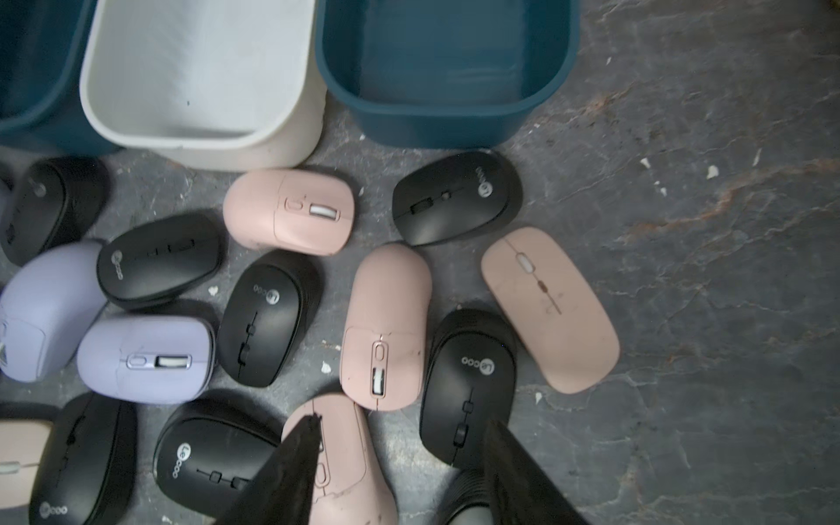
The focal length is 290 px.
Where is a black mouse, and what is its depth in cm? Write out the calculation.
Position in the image: (467, 387)
Opposite edges: (424, 382), (514, 395)
Apparent size = sqrt((514 - 424)^2 + (395 - 382)^2) = 91 px
Real size: about 5.9 cm
Depth = focal length * real size / apparent size = 290 * 5.9 / 91 = 18.8 cm
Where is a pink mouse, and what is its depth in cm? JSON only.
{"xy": [345, 468], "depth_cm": 18.7}
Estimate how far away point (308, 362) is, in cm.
22.9
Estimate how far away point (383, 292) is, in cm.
19.7
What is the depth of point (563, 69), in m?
0.174
